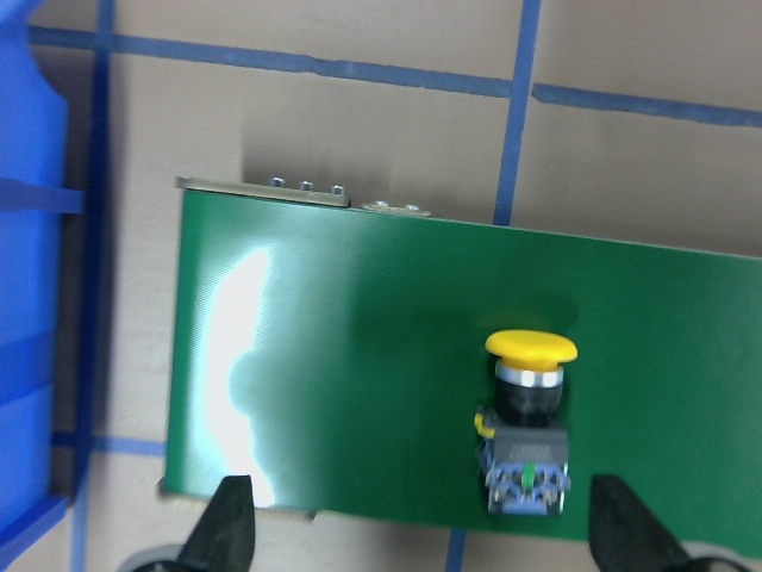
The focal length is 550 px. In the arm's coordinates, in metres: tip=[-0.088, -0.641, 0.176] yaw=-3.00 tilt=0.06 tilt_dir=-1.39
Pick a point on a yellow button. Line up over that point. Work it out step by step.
Yellow button: at (532, 350)
Going straight down, the gripper lands at: (412, 394)
Offset right in the image ≈ 0.055 m
Offset up in the image ≈ 0.023 m
Image right, in the arm's axes = (cos(yaw), sin(yaw)) = (cos(-3.00), sin(-3.00)) = (-0.990, -0.141)
Image up, in the arm's axes = (-sin(yaw), cos(yaw)) = (0.141, -0.990)
Move = offset right × image right + offset up × image up = 0.055 × (-0.990, -0.141) + 0.023 × (0.141, -0.990) = (-0.051, -0.031) m
New position = tip + move = (-0.088, -0.641) + (-0.051, -0.031) = (-0.139, -0.672) m
Length of the move = √((-0.051)² + (-0.031)²) = 0.060 m
Lined up before moving (within 0.02 m)? 0.060 ≥ 0.02, so no
